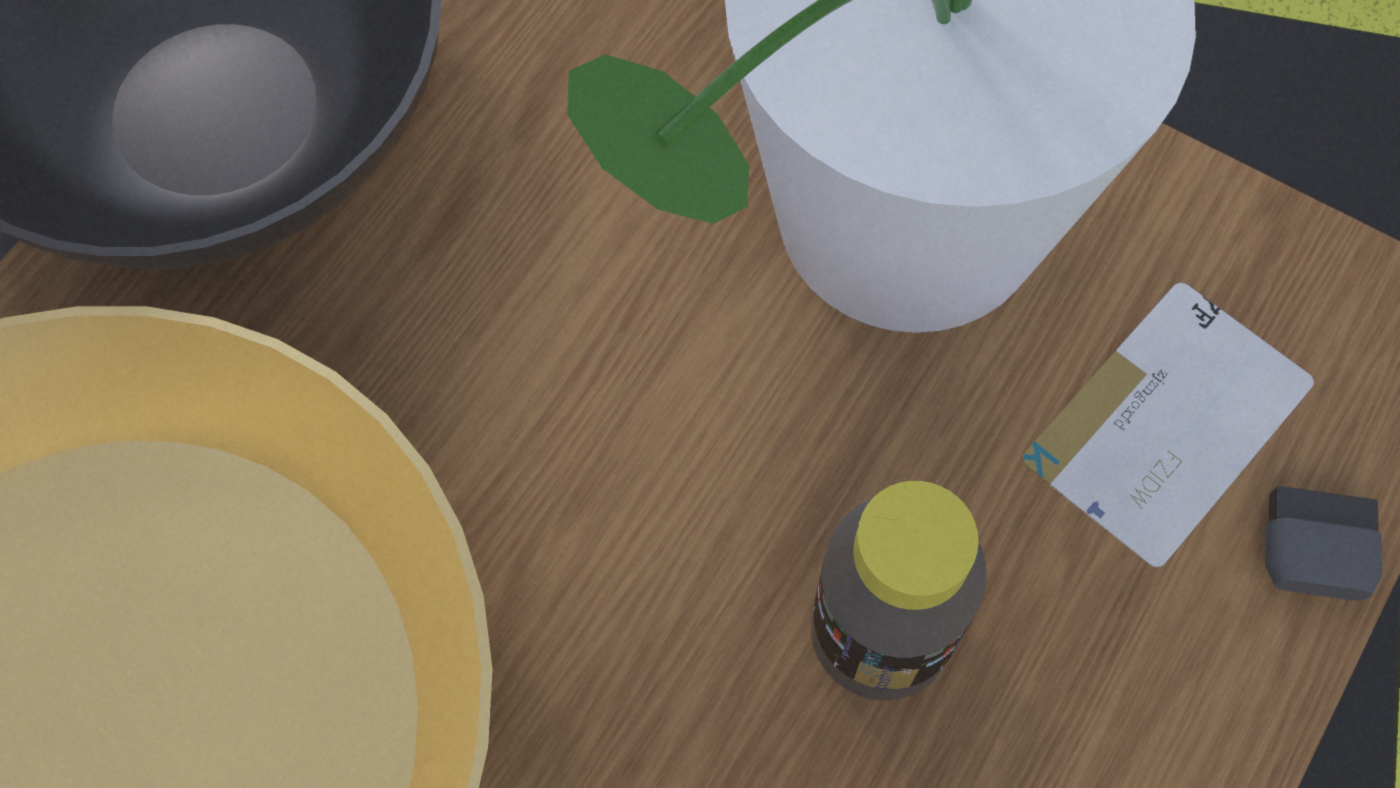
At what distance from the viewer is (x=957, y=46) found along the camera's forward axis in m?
0.419

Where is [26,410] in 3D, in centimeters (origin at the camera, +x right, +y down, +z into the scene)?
(-20.7, 0.5, 48.1)

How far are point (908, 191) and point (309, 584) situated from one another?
217 millimetres

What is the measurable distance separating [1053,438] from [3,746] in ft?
1.080

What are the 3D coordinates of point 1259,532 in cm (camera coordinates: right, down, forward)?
(17.3, 4.3, 48.4)

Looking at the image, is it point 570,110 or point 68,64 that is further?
point 68,64

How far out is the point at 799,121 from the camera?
410 millimetres

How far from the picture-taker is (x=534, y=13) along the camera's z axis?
1.846 ft

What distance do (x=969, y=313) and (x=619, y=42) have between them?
16.2 cm

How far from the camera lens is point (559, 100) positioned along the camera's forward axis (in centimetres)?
54.8

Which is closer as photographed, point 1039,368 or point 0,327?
point 0,327

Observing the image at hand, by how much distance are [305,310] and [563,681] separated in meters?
0.152

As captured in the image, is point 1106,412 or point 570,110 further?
point 1106,412

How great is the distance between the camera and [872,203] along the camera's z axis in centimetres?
41.2

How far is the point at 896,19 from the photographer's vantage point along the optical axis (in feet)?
1.386

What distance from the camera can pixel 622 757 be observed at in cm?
45.8

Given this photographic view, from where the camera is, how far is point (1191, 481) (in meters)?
0.490
